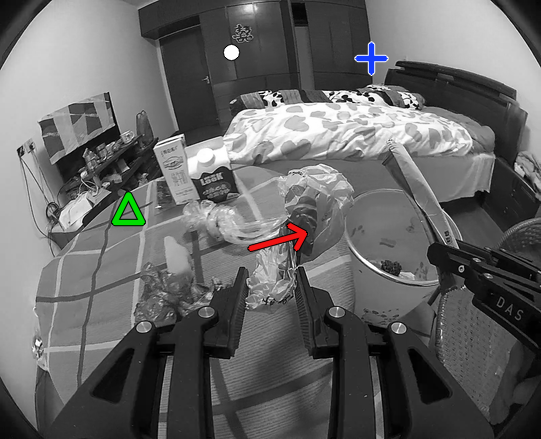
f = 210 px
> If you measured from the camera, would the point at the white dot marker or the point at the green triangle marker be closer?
The point at the green triangle marker
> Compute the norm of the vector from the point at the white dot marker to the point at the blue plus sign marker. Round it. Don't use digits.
Two hundred thirty-one centimetres
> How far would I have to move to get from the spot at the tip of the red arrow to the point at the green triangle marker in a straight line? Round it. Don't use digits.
Forty-six centimetres
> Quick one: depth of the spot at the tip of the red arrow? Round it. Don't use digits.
Twelve centimetres
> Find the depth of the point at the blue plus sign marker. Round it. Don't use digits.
Two hundred forty-two centimetres
